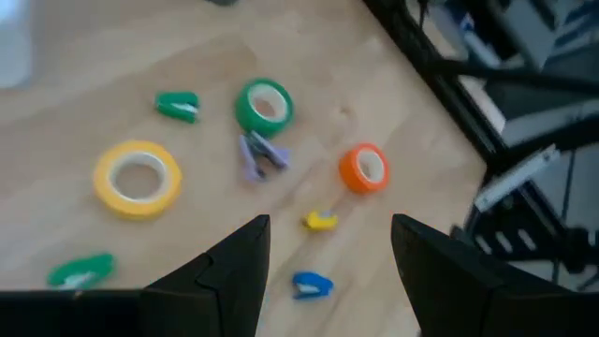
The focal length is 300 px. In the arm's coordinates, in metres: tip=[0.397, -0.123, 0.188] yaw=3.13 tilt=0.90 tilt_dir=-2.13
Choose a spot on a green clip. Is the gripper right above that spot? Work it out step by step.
Green clip: pixel (178, 104)
Spot straight below the gripper: (191, 264)
Offset right in the picture ≈ -0.035 m
Offset up in the picture ≈ 0.141 m
Picture right, in the arm's axes = (cos(yaw), sin(yaw)) = (cos(3.13), sin(3.13)) = (-1.000, 0.012)
Picture up, in the arm's axes = (-sin(yaw), cos(yaw)) = (-0.012, -1.000)
Move = offset right * picture right + offset up * picture up = -0.035 * (-1.000, 0.012) + 0.141 * (-0.012, -1.000) = (0.033, -0.141) m
Target = tip + move = (0.397, -0.123) + (0.033, -0.141) = (0.430, -0.264) m
Length of the move = sqrt(0.033^2 + (-0.141)^2) = 0.145 m
Lined up (within 0.02 m)? 0.145 >= 0.02, so no
